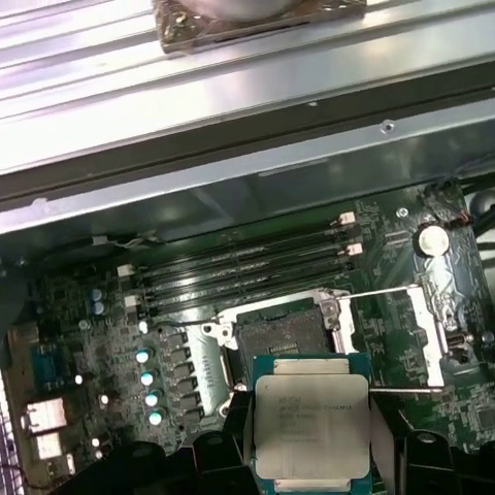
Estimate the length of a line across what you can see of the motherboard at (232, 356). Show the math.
True size ≈ 30.6 cm
Endpoints: (28, 394), (492, 310)
Size in the image = √((492 - 28)² + (394 - 310)²) = 472 px
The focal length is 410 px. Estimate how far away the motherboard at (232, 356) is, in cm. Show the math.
Distance from the camera = focal length × true size / size in the image = 410 × 30.6 / 472 = 26.6 cm
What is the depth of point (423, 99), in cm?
13.1
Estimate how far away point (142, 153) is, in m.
0.131
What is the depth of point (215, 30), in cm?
30.5
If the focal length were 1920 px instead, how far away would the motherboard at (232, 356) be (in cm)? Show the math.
Distance from the camera = focal length × true size / size in the image = 1920 × 30.6 / 472 = 124.5 cm
